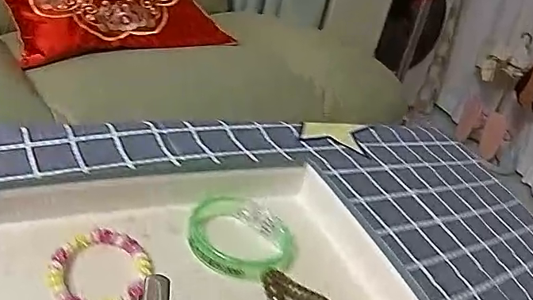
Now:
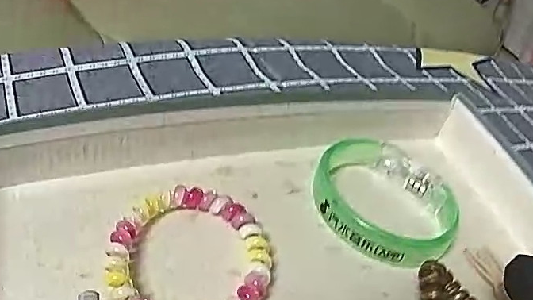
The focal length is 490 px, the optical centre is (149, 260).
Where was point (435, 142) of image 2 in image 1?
[296, 198]
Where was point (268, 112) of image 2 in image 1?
[168, 179]
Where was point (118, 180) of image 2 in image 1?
[58, 224]
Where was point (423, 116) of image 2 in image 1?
[284, 179]
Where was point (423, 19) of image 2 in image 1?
[334, 89]
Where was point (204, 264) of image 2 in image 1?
[110, 276]
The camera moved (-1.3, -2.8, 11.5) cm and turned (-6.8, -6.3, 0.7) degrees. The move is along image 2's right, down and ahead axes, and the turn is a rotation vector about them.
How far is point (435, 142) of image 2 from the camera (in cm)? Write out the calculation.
Match in image 1: (296, 198)
Lens distortion: too large to triangulate
Depth by eye ~ 25.9 cm
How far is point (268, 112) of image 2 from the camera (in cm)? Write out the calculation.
Match in image 1: (168, 179)
Lens distortion: too large to triangulate
Depth by eye ~ 22.0 cm
